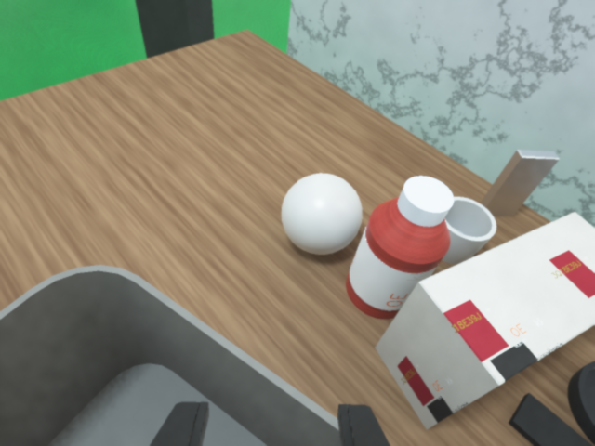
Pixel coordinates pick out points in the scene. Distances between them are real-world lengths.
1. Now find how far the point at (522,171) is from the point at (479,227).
6 centimeters
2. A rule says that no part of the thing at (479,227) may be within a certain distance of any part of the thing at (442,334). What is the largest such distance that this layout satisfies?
3 centimeters
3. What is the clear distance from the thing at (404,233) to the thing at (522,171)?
12 centimeters
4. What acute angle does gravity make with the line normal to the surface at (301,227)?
70°
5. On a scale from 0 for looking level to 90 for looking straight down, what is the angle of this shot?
50°
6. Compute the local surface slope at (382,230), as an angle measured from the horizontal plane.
57°
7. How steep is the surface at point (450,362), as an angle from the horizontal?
90°
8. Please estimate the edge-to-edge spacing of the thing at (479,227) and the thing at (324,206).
7 centimeters
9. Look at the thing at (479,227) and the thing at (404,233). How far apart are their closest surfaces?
4 centimeters
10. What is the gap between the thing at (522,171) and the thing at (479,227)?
3 centimeters
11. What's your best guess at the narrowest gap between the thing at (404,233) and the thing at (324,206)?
1 centimeter
